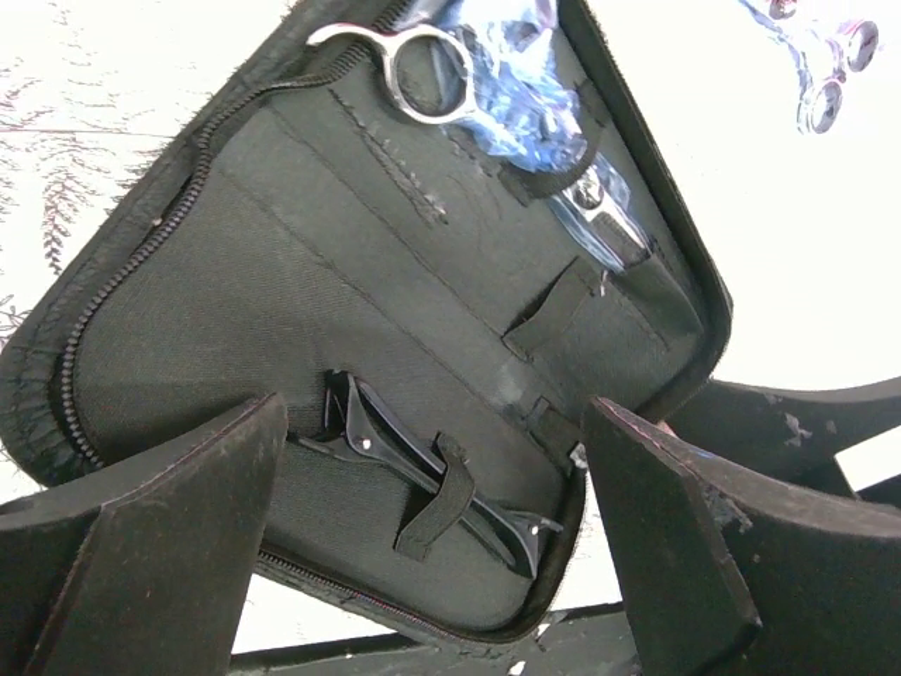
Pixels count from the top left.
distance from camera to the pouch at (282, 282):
15.7 cm.
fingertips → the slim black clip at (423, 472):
5.5 cm.
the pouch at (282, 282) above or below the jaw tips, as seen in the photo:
Above.
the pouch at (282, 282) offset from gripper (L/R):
4.4 cm left.
